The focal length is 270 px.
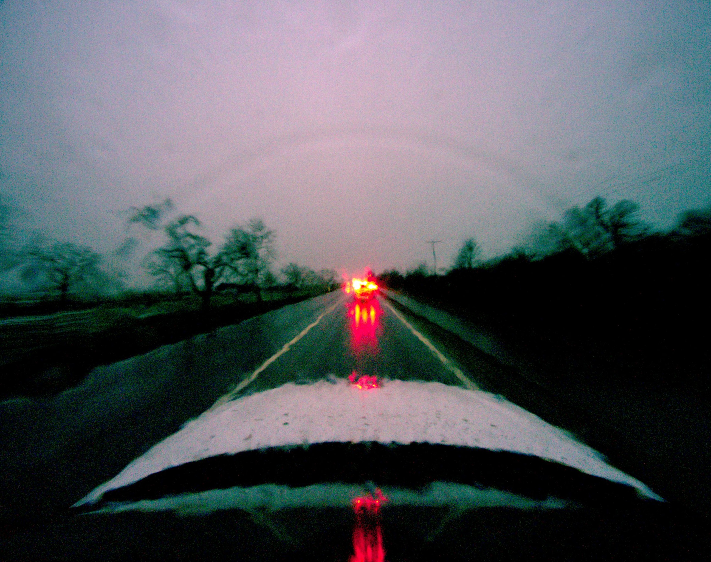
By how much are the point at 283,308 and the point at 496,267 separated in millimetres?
12684

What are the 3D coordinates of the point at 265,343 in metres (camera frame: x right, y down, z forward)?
(-2.45, 1.63, 6.86)

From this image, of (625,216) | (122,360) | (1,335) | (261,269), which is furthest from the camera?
(625,216)

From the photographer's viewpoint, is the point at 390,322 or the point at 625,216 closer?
the point at 390,322

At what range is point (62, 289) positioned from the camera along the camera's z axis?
36315 mm

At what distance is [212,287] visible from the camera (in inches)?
981

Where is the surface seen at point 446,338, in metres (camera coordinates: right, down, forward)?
(2.42, 1.65, 7.51)

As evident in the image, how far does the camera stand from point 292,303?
22.3m

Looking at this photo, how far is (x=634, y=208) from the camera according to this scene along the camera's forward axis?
4893cm

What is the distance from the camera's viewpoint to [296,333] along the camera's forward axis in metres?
7.62

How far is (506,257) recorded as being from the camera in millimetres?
12540

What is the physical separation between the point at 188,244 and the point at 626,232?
69.3 meters

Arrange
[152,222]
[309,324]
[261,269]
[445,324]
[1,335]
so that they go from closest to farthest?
1. [309,324]
2. [445,324]
3. [1,335]
4. [152,222]
5. [261,269]

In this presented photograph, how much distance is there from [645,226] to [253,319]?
4173 centimetres

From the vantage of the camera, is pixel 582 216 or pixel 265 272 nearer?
pixel 265 272

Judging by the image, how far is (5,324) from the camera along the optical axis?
21859 mm

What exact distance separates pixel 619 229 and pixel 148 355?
2739 inches

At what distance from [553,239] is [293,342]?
9.26 metres

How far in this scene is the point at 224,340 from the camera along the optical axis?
7.40 meters

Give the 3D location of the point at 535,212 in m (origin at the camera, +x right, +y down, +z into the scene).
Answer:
(6.13, -2.31, 9.35)

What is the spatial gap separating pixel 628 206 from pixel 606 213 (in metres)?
3.20

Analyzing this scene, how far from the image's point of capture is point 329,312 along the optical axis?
45.9 feet

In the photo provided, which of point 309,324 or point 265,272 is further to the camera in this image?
point 265,272
